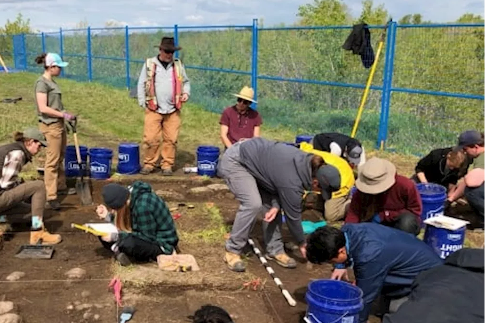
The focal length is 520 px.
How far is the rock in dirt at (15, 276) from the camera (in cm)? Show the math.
Edges: (7, 280), (23, 271)
Real span ≈ 16.3 cm
Span in the image = √((23 - 7)² + (280 - 271)²) = 18 px
Distance from the camera = focal length · real span / span in the image = 520 · 16.3 / 18 = 470.9 cm
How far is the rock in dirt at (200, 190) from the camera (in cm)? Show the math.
Edges: (189, 191), (211, 189)
Real span ≈ 29.9 cm
Span in the image = √((211 - 189)² + (191 - 189)²) = 22 px
Distance from the camera = focal length · real span / span in the image = 520 · 29.9 / 22 = 706.7 cm
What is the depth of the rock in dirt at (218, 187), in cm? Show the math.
Edges: (206, 186), (227, 186)
Real span ≈ 30.0 cm
Span in the image = 227 - 206 = 21 px
Distance from the camera = focal length · real span / span in the image = 520 · 30.0 / 21 = 742.9 cm
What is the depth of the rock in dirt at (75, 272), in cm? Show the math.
Edges: (65, 273), (86, 273)
Real span ≈ 18.4 cm
Span in the image = 86 - 65 = 21 px
Distance from the camera = focal length · real span / span in the image = 520 · 18.4 / 21 = 455.6 cm
